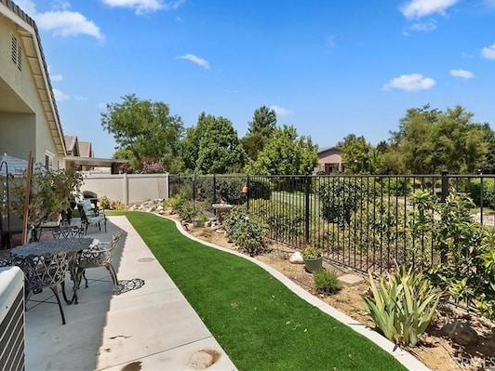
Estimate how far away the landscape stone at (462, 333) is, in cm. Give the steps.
Endpoints: (446, 323), (476, 344)
Physical size ≈ 39.2 cm
Apparent size = √((476 − 446)² + (344 − 323)²) = 37 px
Focal length ≈ 300 px
Depth = focal length × physical size ÷ apparent size = 300 × 39.2 ÷ 37 = 317.8 cm
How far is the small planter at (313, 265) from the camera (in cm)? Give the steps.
Endpoints: (303, 261), (322, 261)
Physical size ≈ 33.6 cm
Apparent size = 322 − 303 = 19 px
Depth = focal length × physical size ÷ apparent size = 300 × 33.6 ÷ 19 = 530.5 cm
